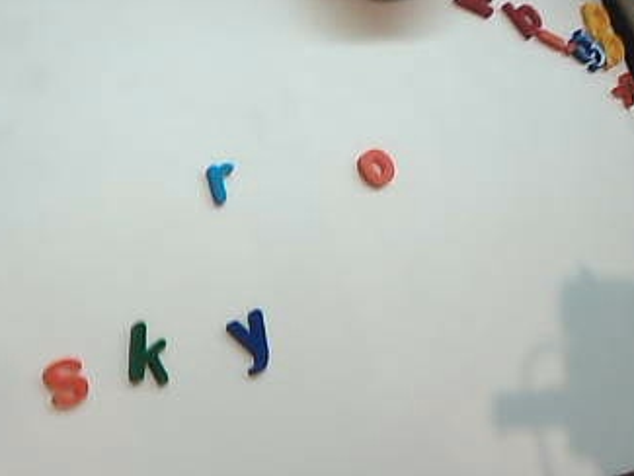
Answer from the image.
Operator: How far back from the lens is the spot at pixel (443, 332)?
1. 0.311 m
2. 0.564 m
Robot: 2.
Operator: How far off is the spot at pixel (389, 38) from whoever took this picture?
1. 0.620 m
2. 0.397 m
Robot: 1.
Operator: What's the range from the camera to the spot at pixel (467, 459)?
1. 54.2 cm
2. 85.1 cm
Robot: 1.
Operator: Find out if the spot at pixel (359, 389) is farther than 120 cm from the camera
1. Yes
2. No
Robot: 2.
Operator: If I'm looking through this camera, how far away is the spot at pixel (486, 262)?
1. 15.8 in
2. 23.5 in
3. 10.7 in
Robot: 2.
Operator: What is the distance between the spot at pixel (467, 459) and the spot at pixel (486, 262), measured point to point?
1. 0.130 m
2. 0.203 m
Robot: 1.
